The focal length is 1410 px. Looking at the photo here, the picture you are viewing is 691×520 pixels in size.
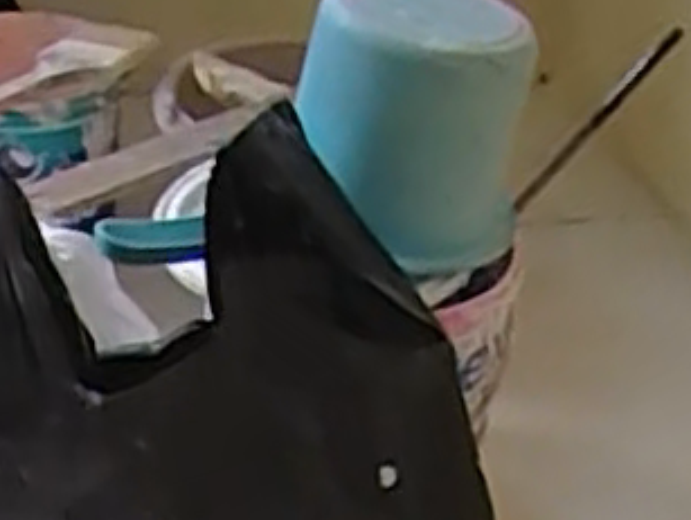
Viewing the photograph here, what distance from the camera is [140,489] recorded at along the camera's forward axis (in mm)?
584

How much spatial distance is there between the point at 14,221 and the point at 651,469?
20.72 inches

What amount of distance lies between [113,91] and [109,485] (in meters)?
0.479

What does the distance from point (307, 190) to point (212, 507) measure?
154mm

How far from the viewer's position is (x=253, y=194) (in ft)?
2.152

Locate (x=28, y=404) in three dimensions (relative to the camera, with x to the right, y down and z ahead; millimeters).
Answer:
(-127, 58, 560)

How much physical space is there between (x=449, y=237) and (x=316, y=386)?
166mm

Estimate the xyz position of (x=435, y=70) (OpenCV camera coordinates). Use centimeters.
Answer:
(4.3, -9.2, 68.8)

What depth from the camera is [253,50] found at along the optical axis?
109.0 cm

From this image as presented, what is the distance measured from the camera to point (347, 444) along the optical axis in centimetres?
61.5

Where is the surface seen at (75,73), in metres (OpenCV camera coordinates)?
(-0.189, -0.131, 0.974)

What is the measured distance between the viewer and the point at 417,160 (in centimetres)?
71.6

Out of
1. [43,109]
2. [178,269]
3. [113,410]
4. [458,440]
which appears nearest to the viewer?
[113,410]

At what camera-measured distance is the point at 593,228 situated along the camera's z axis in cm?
119.0

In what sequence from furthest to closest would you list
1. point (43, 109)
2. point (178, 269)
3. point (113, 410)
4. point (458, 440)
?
point (43, 109) > point (178, 269) > point (458, 440) > point (113, 410)

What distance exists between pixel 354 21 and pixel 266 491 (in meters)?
0.258

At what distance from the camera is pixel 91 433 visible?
571 mm

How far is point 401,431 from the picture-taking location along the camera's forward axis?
625 mm

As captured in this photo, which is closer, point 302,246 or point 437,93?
point 302,246

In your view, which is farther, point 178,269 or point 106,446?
point 178,269

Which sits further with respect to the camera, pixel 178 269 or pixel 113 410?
pixel 178 269

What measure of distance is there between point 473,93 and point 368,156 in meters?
0.061

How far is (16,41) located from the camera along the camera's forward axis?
1098 mm
